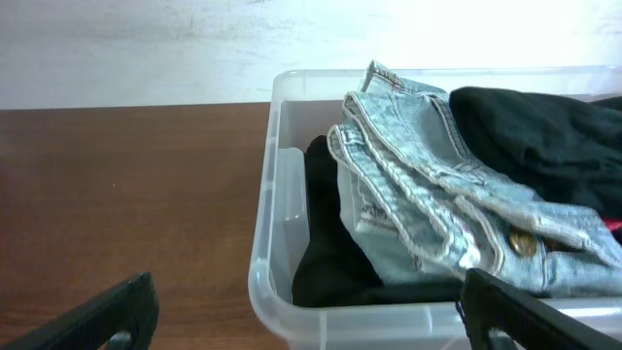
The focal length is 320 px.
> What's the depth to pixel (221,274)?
Approximately 29.6 centimeters
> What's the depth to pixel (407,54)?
Approximately 55.5 centimeters
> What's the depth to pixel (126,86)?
Approximately 56.4 centimeters
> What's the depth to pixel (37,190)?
Approximately 39.3 centimeters
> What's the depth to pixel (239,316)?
Approximately 26.3 centimeters
